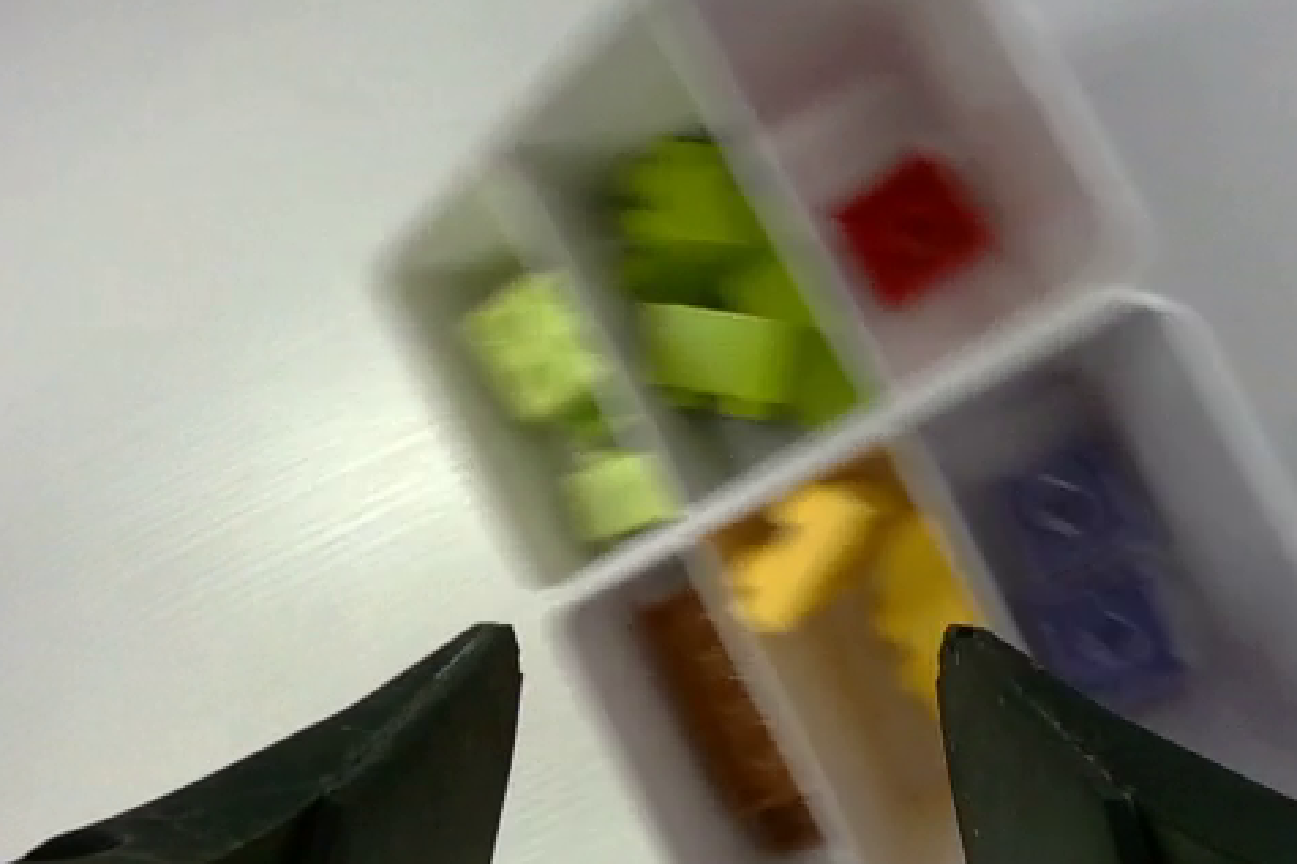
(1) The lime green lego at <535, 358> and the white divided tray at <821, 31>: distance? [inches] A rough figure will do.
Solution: That's roughly 4 inches.
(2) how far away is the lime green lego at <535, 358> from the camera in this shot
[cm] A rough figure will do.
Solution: About 28 centimeters.
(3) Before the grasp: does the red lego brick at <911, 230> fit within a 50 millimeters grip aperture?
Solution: yes
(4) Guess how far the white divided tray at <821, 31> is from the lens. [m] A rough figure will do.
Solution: The camera is 0.25 meters from the white divided tray at <821, 31>.
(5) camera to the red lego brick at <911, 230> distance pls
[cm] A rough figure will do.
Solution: The camera is 28 centimeters from the red lego brick at <911, 230>.
